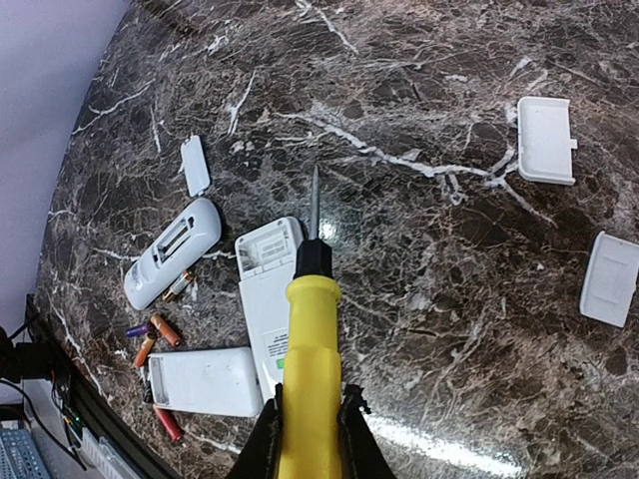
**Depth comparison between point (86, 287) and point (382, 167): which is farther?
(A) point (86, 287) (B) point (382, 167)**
(A) point (86, 287)

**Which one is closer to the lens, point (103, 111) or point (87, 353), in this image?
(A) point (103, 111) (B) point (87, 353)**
(B) point (87, 353)

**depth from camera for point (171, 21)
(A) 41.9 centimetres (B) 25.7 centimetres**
(A) 41.9 centimetres

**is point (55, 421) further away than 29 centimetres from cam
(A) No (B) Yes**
(B) Yes

